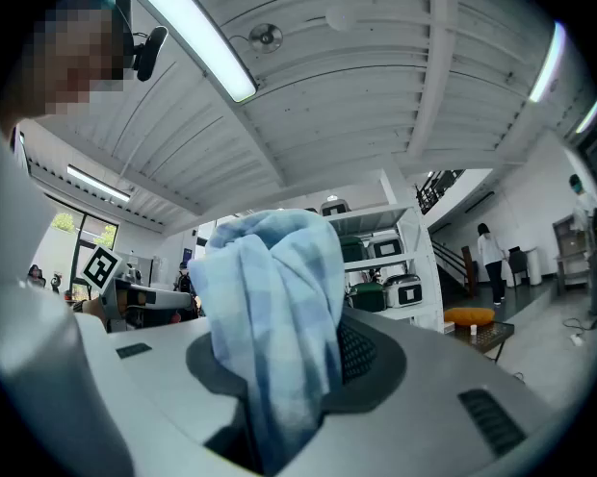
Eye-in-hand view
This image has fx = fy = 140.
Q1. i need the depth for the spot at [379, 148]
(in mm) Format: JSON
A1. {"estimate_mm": 1629}

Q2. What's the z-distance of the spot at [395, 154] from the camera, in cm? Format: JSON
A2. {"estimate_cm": 167.7}

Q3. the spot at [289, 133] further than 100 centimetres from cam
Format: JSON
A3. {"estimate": true}

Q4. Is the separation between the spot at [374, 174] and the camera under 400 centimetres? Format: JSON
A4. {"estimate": true}

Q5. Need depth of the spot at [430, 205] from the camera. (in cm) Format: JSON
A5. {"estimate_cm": 393.3}

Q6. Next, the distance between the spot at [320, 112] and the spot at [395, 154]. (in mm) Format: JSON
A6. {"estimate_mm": 1262}

